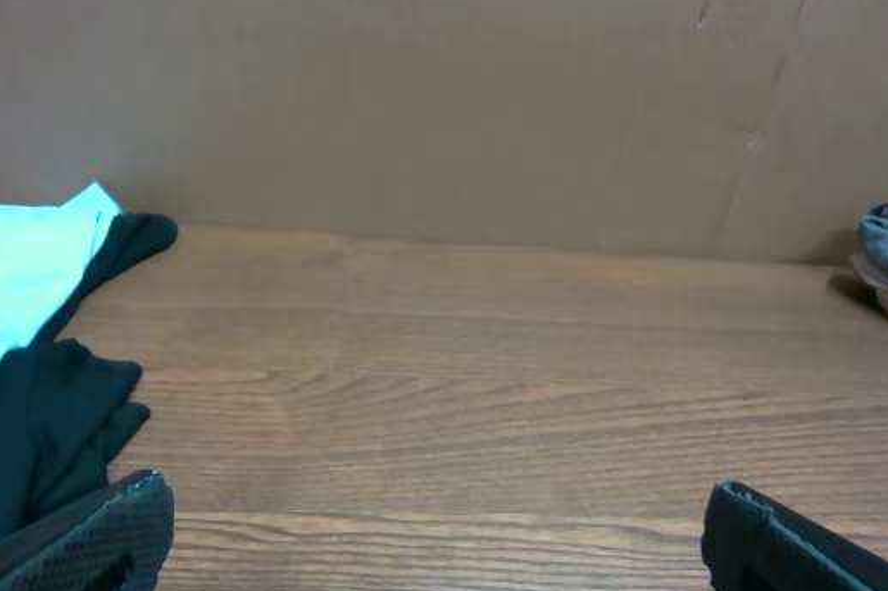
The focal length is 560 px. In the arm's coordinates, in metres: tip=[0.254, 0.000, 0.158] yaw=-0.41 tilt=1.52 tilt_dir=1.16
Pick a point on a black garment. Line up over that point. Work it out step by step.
Black garment: at (43, 423)
Spot straight below the gripper: below the picture
Error right in the picture: about -0.198 m
Error up in the picture: about 0.159 m
Picture right, in the arm's axes = (cos(yaw), sin(yaw)) = (cos(-0.41), sin(-0.41)) = (0.917, -0.399)
Picture up, in the arm's axes = (-sin(yaw), cos(yaw)) = (0.399, 0.917)
Move = error right * picture right + error up * picture up = -0.198 * (0.917, -0.399) + 0.159 * (0.399, 0.917) = (-0.118, 0.225) m
Goal = tip + move = (0.254, 0.000) + (-0.118, 0.225) = (0.136, 0.225) m
Length of the move = sqrt((-0.118)^2 + 0.225^2) = 0.254 m
Already lined up (within 0.02 m)? 0.254 >= 0.02, so no
